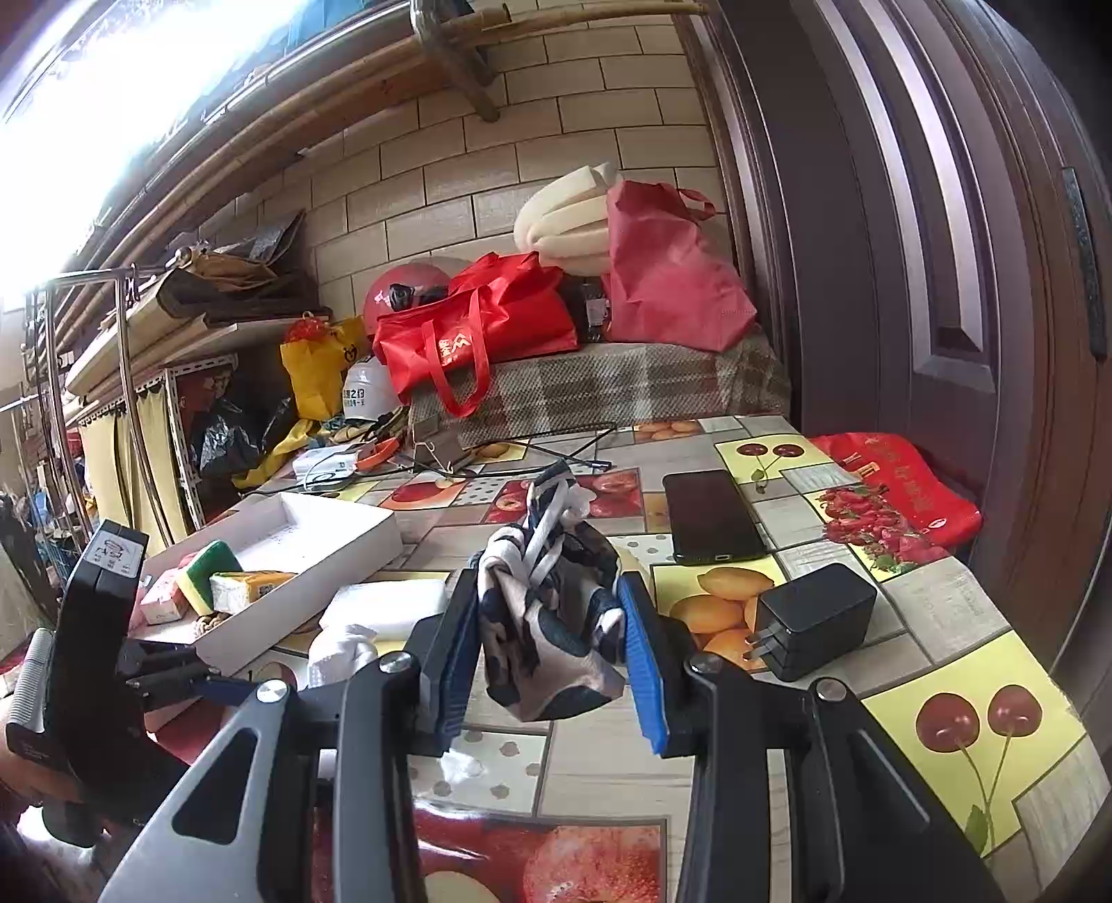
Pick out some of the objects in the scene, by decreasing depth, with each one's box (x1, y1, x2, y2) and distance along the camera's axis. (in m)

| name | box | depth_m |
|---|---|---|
| yellow bag | [280, 317, 369, 422] | 0.924 |
| red tote bag | [374, 252, 578, 417] | 0.729 |
| red plastic bag | [603, 180, 756, 352] | 0.663 |
| white cardboard box | [133, 493, 402, 731] | 0.413 |
| black smartphone | [663, 470, 769, 564] | 0.352 |
| yellow green sponge | [177, 540, 243, 615] | 0.236 |
| black power adapter | [747, 563, 877, 681] | 0.174 |

